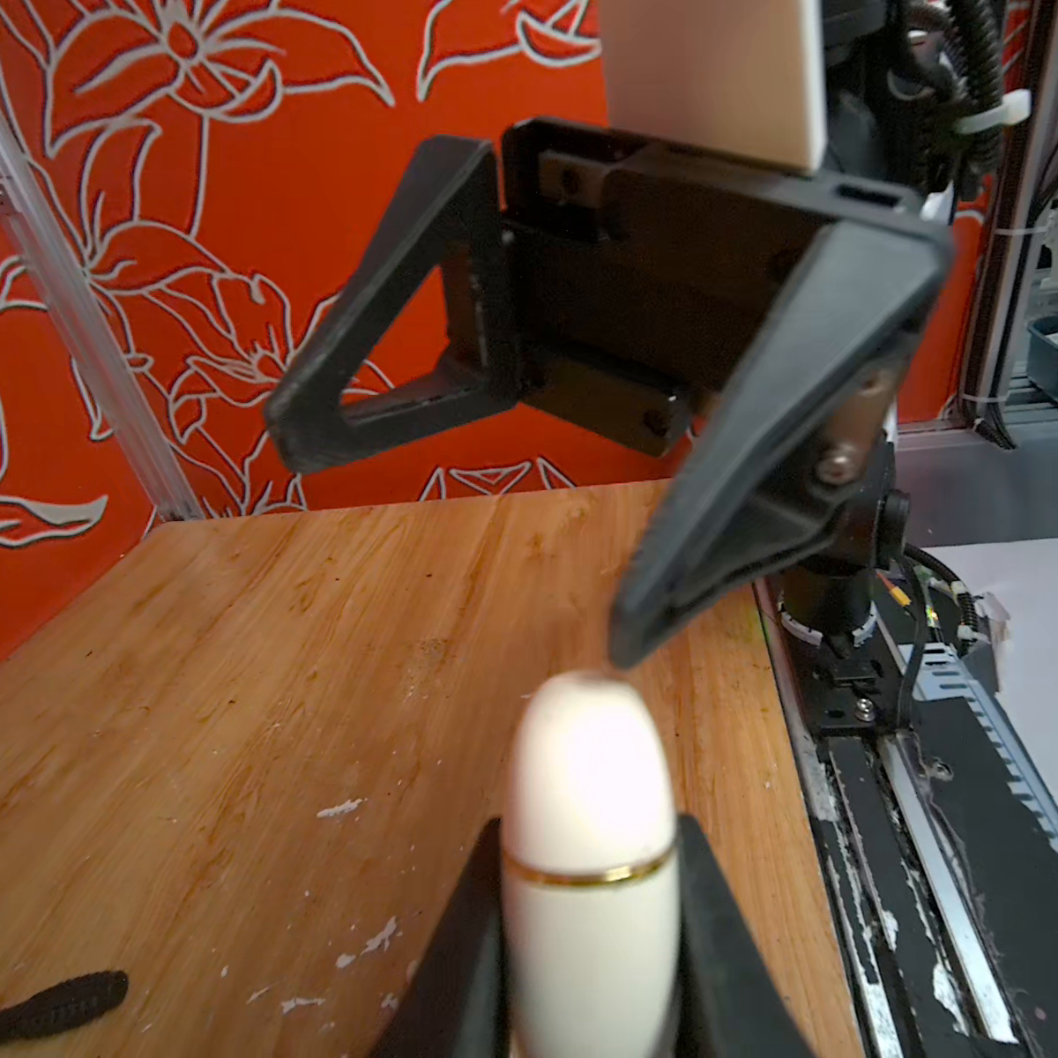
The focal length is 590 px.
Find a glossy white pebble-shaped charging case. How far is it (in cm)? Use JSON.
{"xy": [586, 817], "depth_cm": 6.6}
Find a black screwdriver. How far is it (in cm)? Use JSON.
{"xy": [70, 1004], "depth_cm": 30.2}
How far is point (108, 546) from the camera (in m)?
0.724
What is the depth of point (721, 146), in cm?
13.5
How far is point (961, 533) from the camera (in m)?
0.527
